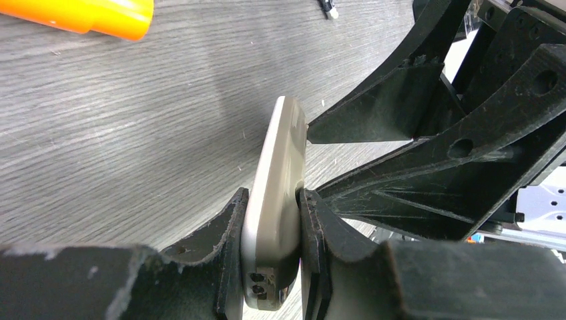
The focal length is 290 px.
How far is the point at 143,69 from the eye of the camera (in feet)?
0.462

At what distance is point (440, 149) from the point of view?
4.69 inches

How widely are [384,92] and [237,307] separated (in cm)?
14.3

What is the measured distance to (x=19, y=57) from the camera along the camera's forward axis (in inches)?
4.19

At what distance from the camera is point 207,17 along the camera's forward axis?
166 mm

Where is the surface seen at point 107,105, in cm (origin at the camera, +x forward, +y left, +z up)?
(13.0, 8.0, 2.5)

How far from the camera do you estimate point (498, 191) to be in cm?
12.1

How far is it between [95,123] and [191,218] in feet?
0.233

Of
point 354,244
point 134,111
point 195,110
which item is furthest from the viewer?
point 195,110

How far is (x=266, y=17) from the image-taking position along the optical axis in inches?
7.95

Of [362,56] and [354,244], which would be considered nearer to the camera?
[354,244]

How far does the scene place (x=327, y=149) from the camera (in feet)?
0.910

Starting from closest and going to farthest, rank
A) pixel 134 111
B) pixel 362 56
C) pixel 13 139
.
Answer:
1. pixel 13 139
2. pixel 134 111
3. pixel 362 56

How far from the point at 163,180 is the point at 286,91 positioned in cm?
11.7

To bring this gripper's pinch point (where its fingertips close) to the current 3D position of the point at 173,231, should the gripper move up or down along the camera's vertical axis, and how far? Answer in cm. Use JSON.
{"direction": "down", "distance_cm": 2.1}

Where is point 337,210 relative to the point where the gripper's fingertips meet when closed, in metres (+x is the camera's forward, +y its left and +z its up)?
(0.007, -0.033, -0.009)

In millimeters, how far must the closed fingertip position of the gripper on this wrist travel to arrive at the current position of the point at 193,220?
56

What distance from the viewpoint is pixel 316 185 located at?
0.267 meters

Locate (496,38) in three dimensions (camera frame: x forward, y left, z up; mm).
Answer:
(130, -97, 56)

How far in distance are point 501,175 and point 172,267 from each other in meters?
0.133

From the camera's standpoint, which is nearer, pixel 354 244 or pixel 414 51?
pixel 354 244

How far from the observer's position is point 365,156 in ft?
1.128

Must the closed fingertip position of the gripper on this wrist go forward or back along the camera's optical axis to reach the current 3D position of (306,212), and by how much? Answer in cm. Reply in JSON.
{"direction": "back", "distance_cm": 3.9}

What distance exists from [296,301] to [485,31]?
241mm

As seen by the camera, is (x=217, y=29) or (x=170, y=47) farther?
(x=217, y=29)

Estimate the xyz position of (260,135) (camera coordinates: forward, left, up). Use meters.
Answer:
(0.207, 0.016, 0.018)

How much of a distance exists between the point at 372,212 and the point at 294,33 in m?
0.153
